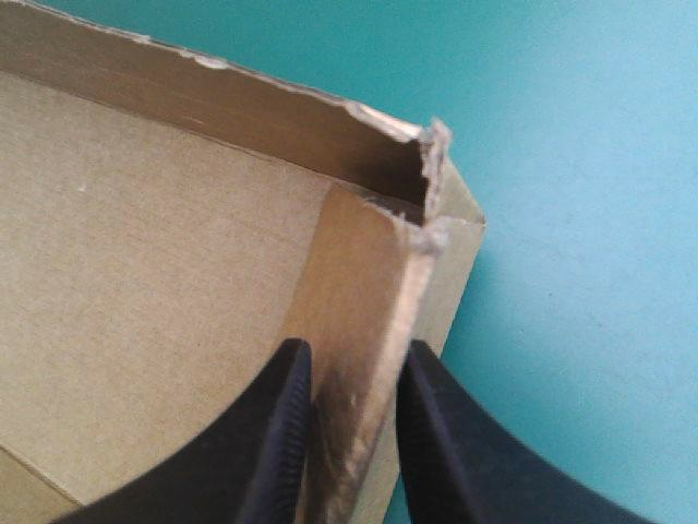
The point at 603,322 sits 202 mm from the camera.
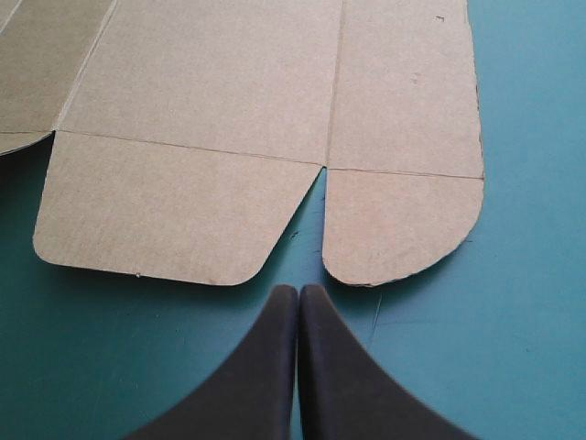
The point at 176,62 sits 333 mm from the camera.
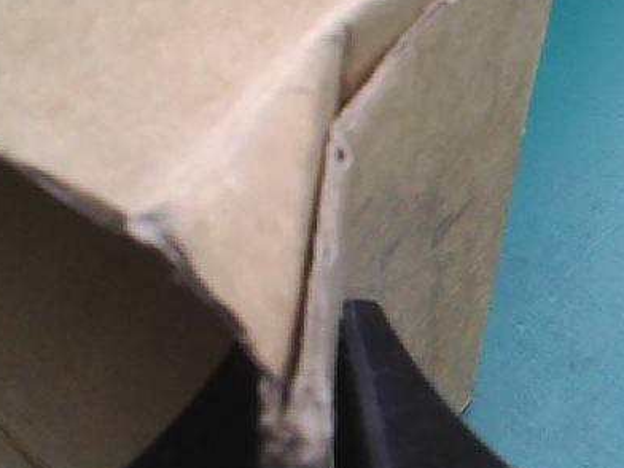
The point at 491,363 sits 263 mm from the camera.
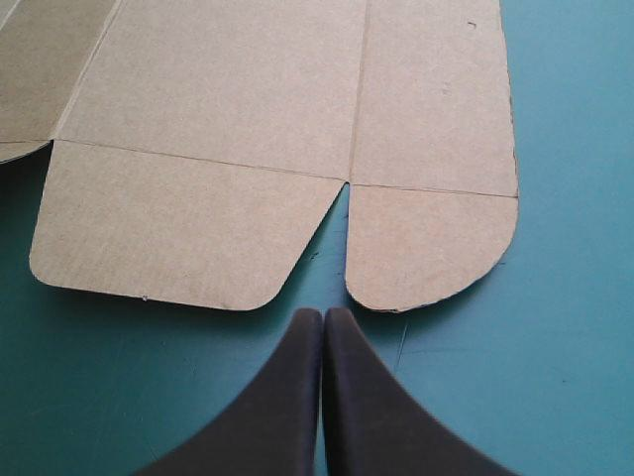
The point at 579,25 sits 353 mm from the camera.
